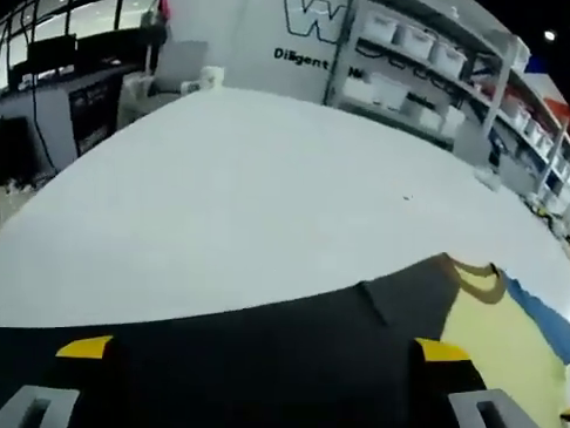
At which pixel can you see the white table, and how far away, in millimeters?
[239,198], 261 millimeters

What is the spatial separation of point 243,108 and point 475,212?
1.950 feet

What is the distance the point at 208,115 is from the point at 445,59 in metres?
2.132

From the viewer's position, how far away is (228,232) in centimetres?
21.6

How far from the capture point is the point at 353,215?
28.5 cm

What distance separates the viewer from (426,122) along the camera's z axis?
192.0cm

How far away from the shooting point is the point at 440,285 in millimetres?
217

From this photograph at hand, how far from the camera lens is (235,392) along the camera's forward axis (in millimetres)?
111

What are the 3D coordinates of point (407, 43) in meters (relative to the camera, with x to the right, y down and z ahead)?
(1.005, -1.379, 1.478)

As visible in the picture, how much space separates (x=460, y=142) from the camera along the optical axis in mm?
1682

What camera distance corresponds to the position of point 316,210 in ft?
0.901

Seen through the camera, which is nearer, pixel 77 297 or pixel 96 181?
pixel 77 297

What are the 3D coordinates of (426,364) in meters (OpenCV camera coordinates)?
(0.055, 0.055, 0.070)

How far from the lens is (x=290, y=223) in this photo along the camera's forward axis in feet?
0.809

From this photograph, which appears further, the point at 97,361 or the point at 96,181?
the point at 96,181

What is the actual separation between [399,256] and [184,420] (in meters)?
0.241

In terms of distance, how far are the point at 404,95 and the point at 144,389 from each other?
2.488 m

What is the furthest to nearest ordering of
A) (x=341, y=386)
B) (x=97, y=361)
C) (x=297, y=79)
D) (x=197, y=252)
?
(x=297, y=79), (x=197, y=252), (x=341, y=386), (x=97, y=361)
